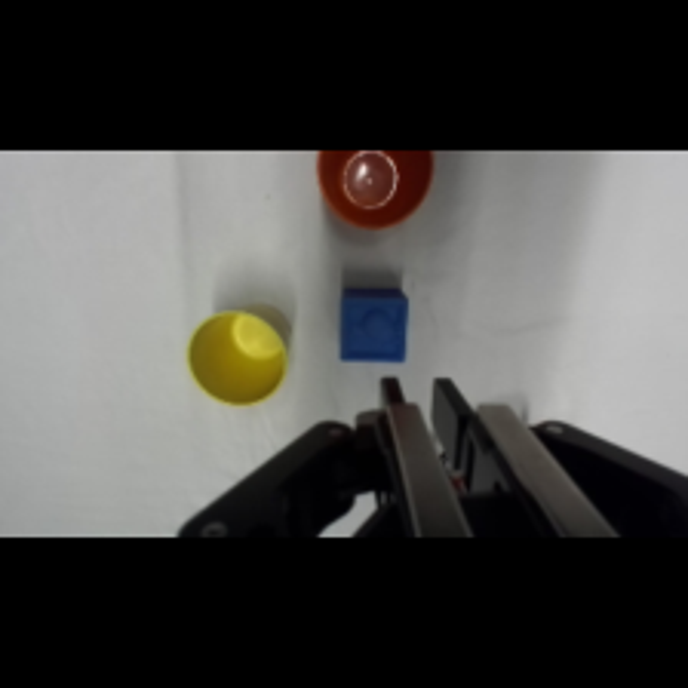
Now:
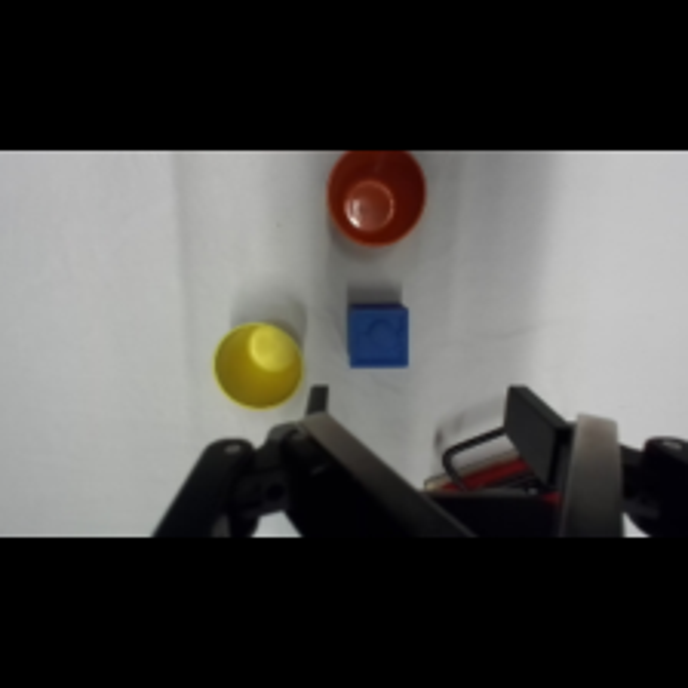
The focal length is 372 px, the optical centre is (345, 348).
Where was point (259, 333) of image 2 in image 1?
[243, 319]
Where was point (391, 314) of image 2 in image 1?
[389, 304]
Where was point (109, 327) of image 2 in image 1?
[80, 305]
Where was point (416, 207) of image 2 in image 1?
[422, 182]
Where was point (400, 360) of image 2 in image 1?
[397, 355]
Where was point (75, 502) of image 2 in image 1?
[51, 487]
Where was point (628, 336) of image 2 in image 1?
[650, 336]
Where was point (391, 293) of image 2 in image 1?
[391, 278]
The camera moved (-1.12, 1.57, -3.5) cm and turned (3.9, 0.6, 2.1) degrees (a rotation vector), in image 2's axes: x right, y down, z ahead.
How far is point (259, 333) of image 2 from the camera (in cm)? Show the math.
Same point in image 1: (243, 319)
Lens distortion: small
Corrected for the turn = (243, 319) rotated by (-3.9, -0.6, -2.1) degrees = (239, 348)
Parallax in x = 239 − 259 = -20 px
Pixels from centre = 239 − 345 = -106 px
Depth = (focal length × move right − pixels from centre × move ahead) / parallax = (372 × (-1.12) − (-106) × (-3.5)) / (-20) = (-416.64 − 371) / (-20) = -787.64 / (-20) = 39.4 cm
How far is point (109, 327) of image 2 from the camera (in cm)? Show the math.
Same point in image 1: (80, 305)
Lens distortion: small
Corrected for the turn = (80, 305) rotated by (-3.9, -0.6, -2.1) degrees = (74, 340)
Parallax in x = 74 − 109 = -35 px
Pixels from centre = 74 − 345 = -271 px
Depth = (focal length × move right − pixels from centre × move ahead) / parallax = (372 × (-1.12) − (-271) × (-3.5)) / (-35) = (-416.64 − 948.5) / (-35) = -1365.14 / (-35) = 39.0 cm
